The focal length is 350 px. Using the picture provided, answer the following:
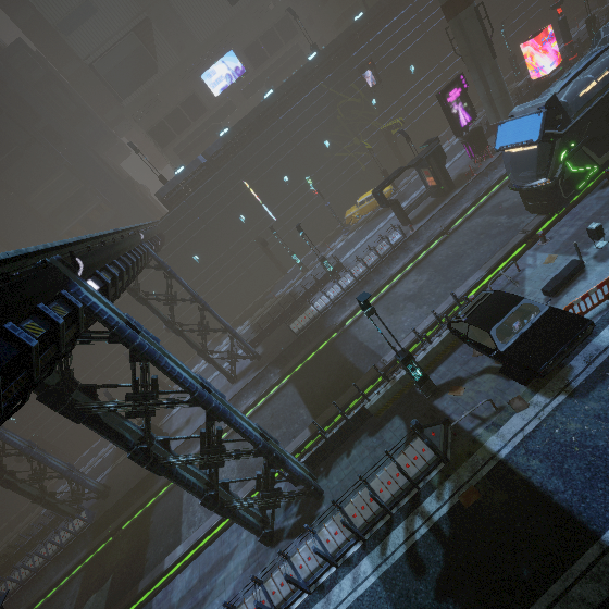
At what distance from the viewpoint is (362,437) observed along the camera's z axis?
14157 mm

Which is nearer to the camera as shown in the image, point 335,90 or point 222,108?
point 335,90

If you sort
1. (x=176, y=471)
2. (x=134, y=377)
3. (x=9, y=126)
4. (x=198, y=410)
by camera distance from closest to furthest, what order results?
(x=134, y=377) → (x=176, y=471) → (x=198, y=410) → (x=9, y=126)

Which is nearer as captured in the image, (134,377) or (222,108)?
(134,377)

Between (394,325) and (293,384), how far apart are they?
25.1ft

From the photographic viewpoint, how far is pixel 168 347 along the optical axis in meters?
36.9

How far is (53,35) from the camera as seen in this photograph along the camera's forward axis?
140 ft

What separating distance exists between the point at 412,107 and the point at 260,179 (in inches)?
731

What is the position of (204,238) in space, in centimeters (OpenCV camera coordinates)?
(-995, -655, 3561)

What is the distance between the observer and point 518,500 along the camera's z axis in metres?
9.05

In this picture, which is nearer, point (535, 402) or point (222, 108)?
point (535, 402)

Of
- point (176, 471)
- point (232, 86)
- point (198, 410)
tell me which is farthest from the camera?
point (232, 86)

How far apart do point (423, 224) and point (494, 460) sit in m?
18.9

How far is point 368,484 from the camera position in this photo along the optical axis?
1140 cm

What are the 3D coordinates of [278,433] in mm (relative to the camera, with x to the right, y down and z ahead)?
(-1450, 7472, 19837)

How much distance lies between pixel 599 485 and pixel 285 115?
36237 millimetres

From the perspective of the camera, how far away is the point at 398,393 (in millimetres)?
14293

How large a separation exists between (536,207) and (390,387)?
12.5 m

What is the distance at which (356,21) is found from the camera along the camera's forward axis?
1405 inches

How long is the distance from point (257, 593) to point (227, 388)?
15.8 m

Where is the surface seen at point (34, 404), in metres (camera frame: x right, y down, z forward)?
(-26.66, 9.90, 34.71)

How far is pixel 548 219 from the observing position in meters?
18.2

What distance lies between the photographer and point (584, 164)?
54.4 ft
